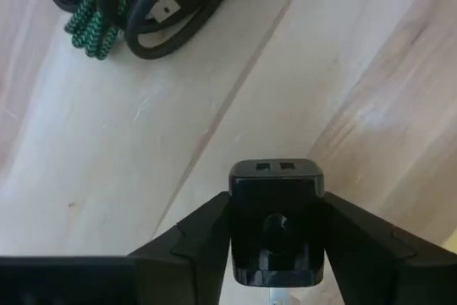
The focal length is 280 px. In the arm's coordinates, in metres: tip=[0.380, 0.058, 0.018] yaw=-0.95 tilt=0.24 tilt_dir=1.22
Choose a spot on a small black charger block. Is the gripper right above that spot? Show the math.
Small black charger block: at (276, 222)
Going straight down, the gripper lands at: (276, 201)
Error right in the picture ≈ 0.001 m
Error up in the picture ≈ -0.001 m
Picture right, in the arm's axes = (cos(yaw), sin(yaw)) = (cos(-0.95), sin(-0.95)) = (0.582, -0.813)
Picture up, in the arm's axes = (-sin(yaw), cos(yaw)) = (0.813, 0.582)
Move = error right × picture right + error up × picture up = 0.001 × (0.582, -0.813) + (-0.001) × (0.813, 0.582) = (0.000, -0.001) m
Goal = tip + move = (0.380, 0.058) + (0.000, -0.001) = (0.380, 0.057) m
Distance to move = √(0.000² + (-0.001)²) = 0.001 m
Lined up (within 0.02 m)? 0.001 < 0.02, so yes
